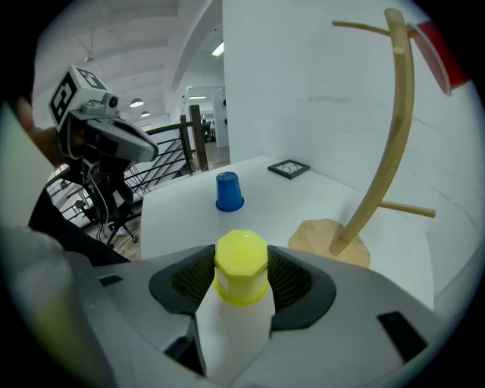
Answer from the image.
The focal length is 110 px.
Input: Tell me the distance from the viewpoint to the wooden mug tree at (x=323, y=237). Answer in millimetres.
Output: 180 mm
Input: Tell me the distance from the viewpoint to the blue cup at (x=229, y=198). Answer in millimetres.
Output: 260 mm
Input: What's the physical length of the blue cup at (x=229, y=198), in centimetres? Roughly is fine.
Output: 9 cm
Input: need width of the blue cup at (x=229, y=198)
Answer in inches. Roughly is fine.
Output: 2 in
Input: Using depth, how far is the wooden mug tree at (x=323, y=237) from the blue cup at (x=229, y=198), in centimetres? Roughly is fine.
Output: 21 cm
